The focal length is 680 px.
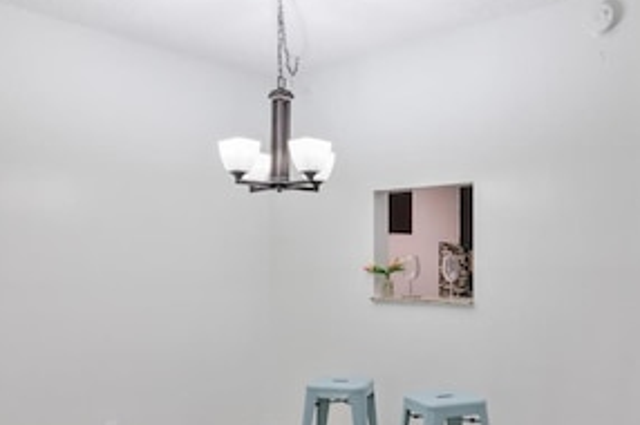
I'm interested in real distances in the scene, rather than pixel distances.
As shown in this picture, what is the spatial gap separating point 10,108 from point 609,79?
270 cm

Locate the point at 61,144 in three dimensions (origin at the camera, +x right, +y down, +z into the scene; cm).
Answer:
(-125, -32, 348)

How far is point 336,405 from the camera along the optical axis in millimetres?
3895

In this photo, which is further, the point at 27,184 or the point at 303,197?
the point at 303,197

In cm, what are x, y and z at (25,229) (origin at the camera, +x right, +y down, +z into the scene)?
(-138, 9, 332)

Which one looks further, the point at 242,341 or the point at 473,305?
the point at 242,341

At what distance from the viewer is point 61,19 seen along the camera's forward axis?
3.51 meters

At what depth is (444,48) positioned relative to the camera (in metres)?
3.52

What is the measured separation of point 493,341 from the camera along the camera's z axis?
319 centimetres

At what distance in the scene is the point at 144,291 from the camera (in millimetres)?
3740

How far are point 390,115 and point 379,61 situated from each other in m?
0.31

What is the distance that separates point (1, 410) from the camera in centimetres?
316

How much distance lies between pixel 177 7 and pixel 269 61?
87 cm

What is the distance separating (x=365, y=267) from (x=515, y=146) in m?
1.09

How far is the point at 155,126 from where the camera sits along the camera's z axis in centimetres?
387

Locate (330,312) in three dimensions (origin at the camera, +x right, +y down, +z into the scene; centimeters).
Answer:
(7, 60, 398)

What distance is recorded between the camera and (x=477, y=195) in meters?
3.32

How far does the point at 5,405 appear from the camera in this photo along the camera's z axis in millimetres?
3172

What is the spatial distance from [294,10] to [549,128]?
1.29 meters

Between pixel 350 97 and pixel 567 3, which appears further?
pixel 350 97

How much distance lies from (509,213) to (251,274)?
69.0 inches
